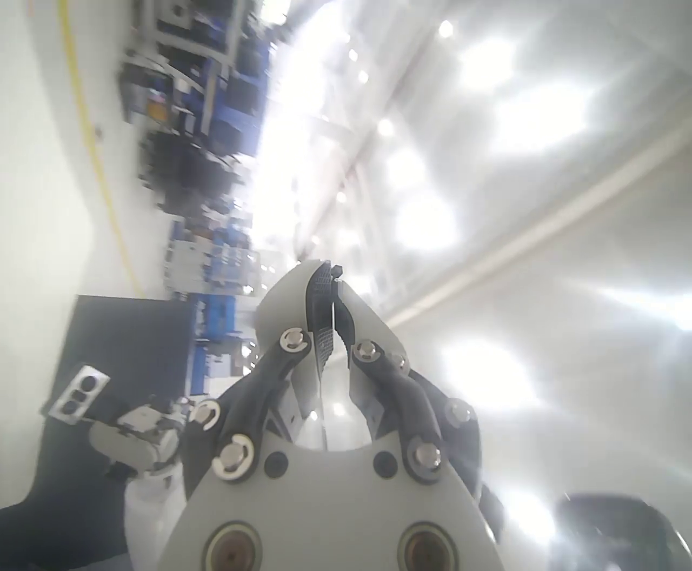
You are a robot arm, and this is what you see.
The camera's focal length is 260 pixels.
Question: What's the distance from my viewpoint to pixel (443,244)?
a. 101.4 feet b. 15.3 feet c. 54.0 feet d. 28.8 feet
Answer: b. 15.3 feet

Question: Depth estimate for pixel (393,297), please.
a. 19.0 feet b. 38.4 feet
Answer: a. 19.0 feet

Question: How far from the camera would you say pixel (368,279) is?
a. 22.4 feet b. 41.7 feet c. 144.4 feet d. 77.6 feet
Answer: a. 22.4 feet

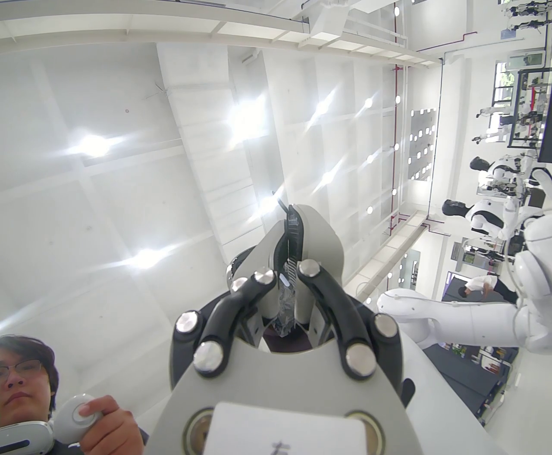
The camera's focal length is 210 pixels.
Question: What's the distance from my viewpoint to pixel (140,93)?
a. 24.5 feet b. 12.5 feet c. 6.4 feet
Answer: b. 12.5 feet

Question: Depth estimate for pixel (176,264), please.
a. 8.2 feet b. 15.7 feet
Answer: b. 15.7 feet

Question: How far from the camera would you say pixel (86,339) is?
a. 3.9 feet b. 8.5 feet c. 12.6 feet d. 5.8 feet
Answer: c. 12.6 feet

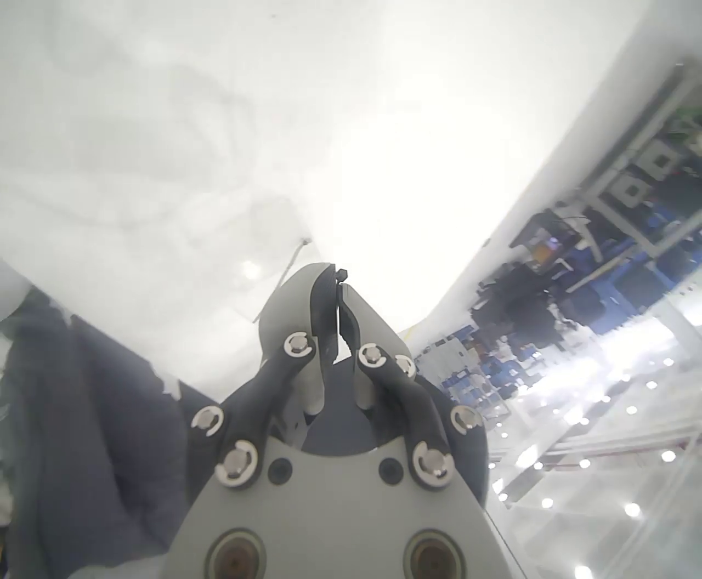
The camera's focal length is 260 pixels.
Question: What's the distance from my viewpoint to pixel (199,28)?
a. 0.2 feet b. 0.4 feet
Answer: b. 0.4 feet

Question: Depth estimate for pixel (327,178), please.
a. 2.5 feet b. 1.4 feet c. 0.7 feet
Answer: c. 0.7 feet

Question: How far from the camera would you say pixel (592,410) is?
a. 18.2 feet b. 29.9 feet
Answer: a. 18.2 feet

